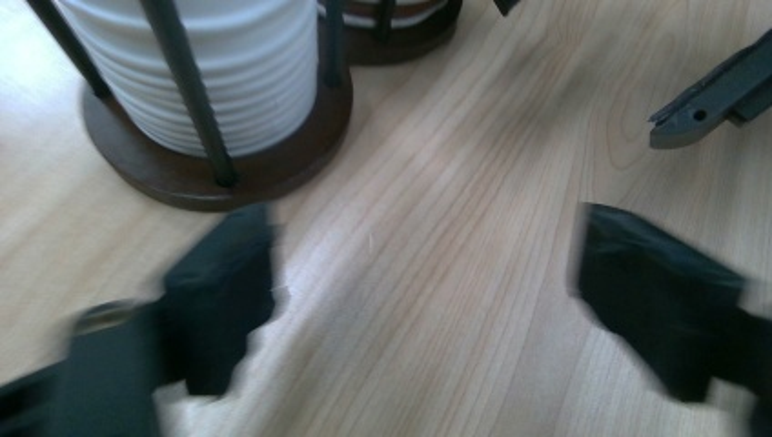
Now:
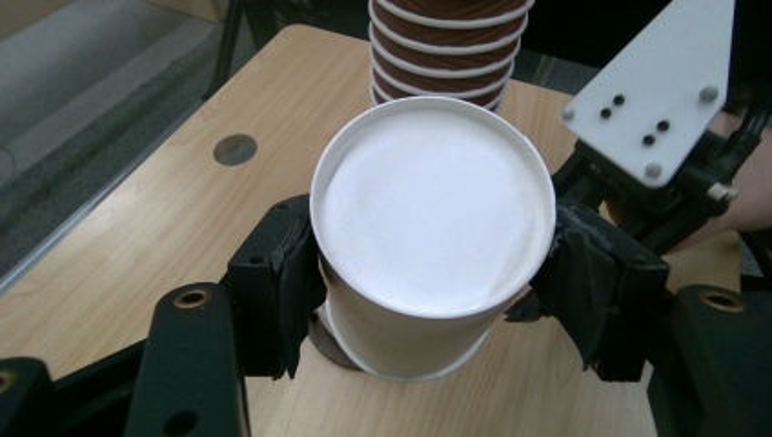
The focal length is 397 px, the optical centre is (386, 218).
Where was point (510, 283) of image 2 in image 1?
moved
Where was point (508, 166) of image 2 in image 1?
out of view
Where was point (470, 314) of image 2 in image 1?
moved
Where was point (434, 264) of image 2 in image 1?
out of view
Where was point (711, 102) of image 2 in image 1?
out of view
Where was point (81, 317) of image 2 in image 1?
out of view
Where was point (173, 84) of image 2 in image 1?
out of view
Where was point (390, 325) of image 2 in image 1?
moved
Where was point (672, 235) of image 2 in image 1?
moved
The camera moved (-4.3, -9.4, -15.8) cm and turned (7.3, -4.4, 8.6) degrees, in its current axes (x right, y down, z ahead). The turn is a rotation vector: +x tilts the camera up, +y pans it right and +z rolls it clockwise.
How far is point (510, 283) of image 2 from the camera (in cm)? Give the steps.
Match in image 1: it moved, so can't triangulate
Estimated depth ≈ 8.3 cm
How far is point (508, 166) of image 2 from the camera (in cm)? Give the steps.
Match in image 1: out of view, so can't triangulate
Estimated depth ≈ 9.5 cm
